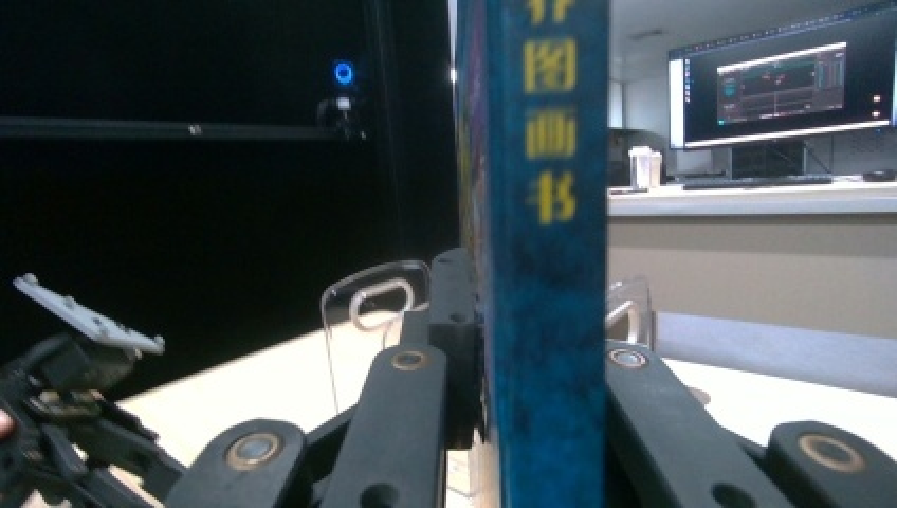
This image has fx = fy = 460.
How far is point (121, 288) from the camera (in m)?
1.200
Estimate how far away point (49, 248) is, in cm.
108.9
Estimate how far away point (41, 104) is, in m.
1.071
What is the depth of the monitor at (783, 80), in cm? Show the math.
Physical size ≈ 36.2 cm
Opposite edges: (777, 29), (791, 138)
Size in the image = √((791 − 777)² + (138 − 29)²) = 110 px
Depth = focal length × physical size ÷ size in the image = 460 × 36.2 ÷ 110 = 151.4 cm
